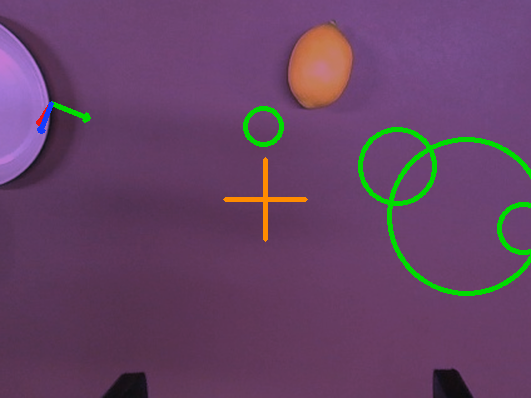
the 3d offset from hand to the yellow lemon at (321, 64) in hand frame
right 0.012 m, up 0.159 m, forward 0.349 m

